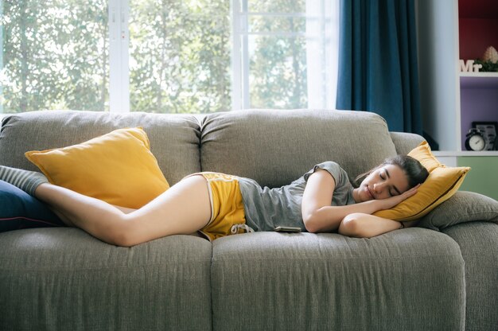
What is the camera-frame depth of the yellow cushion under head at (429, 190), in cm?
182.5
